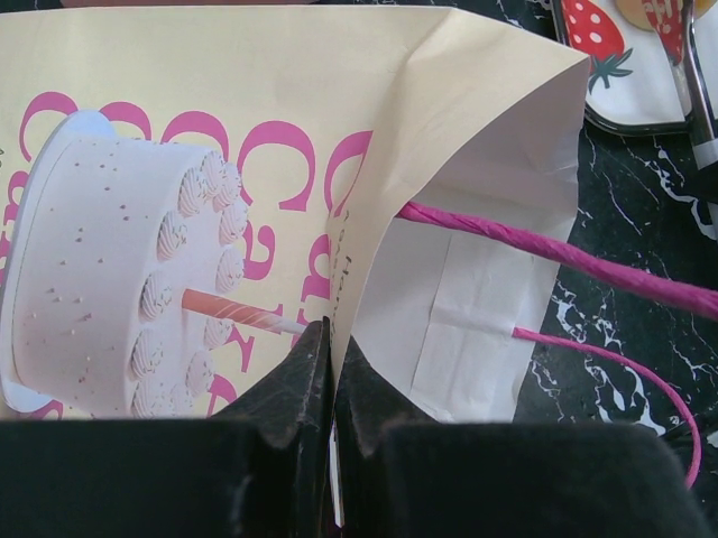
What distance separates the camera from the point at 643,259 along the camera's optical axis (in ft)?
1.190

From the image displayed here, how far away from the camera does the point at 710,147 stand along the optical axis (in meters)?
0.346

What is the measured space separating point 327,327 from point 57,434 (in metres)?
0.103

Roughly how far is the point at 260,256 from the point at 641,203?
0.318 meters

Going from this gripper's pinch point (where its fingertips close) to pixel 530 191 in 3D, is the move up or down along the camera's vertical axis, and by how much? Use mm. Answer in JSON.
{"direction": "up", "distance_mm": 52}

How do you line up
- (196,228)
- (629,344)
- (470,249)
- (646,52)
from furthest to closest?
(646,52), (629,344), (470,249), (196,228)

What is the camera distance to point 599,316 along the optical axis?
352 mm

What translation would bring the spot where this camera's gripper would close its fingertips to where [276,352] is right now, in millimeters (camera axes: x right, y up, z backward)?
(-20, -9, -20)

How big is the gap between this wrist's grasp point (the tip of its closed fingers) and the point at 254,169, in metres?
0.068

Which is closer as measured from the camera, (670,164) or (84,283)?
(84,283)

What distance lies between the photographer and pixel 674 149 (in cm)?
38.0

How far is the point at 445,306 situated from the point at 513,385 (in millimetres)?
52

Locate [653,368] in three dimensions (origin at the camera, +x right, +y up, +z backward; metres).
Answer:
(0.209, -0.071, -0.350)

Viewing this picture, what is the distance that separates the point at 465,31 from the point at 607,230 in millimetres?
283

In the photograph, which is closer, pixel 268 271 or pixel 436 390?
pixel 268 271

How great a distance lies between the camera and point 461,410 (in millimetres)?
245

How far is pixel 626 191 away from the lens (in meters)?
0.370

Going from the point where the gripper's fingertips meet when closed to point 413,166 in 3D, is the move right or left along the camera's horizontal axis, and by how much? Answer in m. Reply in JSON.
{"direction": "right", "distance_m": 0.022}

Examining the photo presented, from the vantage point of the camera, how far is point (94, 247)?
131mm

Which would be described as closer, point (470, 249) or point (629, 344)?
point (470, 249)

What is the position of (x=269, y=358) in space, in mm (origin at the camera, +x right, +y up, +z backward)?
(-31, -31, -169)

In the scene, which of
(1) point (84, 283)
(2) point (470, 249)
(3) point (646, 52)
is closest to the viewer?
(1) point (84, 283)

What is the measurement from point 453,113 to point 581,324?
0.278m

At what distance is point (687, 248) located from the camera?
368 millimetres

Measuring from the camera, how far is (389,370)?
0.242 metres

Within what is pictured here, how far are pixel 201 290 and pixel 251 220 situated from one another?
0.108 feet

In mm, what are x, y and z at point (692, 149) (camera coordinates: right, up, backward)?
(242, 87, -360)
